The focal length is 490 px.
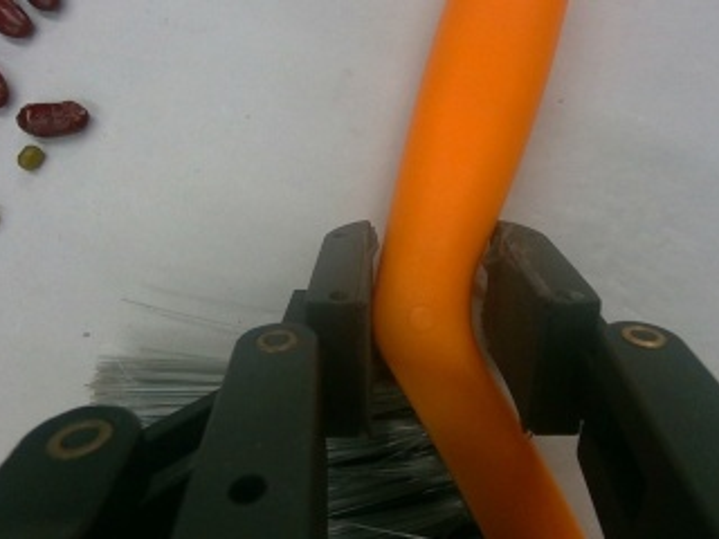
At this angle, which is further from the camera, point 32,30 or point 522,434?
point 32,30

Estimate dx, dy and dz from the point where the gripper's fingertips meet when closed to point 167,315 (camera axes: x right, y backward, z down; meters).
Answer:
(-0.060, 0.000, 0.004)

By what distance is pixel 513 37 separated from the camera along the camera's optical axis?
9.4cm

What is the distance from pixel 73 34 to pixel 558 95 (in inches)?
4.55

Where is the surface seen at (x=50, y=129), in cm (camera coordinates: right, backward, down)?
(-7.0, -11.6, -3.2)

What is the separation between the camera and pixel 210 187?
0.374 ft

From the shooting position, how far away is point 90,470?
0.173ft

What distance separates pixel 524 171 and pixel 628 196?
0.024m

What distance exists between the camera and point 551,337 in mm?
69

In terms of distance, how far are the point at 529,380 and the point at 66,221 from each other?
10.6 centimetres

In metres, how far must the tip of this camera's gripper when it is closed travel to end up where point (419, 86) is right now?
0.049

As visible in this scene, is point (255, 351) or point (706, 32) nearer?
point (255, 351)

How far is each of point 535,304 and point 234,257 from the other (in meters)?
0.068

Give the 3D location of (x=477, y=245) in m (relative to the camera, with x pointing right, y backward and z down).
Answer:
(0.021, -0.087, -0.004)

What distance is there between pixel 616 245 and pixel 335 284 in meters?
0.068

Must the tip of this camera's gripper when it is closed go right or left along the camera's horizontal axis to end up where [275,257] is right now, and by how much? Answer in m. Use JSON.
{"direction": "left", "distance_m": 0.036}

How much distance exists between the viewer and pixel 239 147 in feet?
0.376

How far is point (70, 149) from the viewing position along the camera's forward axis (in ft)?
0.387

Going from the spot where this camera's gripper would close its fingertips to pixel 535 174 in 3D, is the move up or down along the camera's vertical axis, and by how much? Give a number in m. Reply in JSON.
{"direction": "up", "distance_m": 0.028}

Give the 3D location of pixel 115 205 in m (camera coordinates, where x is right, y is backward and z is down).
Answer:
(-0.055, -0.116, -0.015)

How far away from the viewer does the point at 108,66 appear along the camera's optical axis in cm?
11.9

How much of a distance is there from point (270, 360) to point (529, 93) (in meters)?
0.073

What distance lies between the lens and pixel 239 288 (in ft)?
0.365

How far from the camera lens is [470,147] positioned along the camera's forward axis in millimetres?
94

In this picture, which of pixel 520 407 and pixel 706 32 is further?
pixel 706 32
